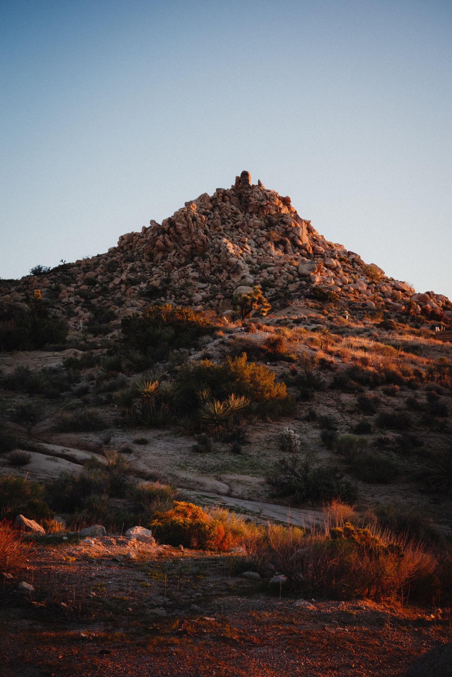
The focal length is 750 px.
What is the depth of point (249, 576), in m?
5.468
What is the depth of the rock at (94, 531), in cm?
770.0
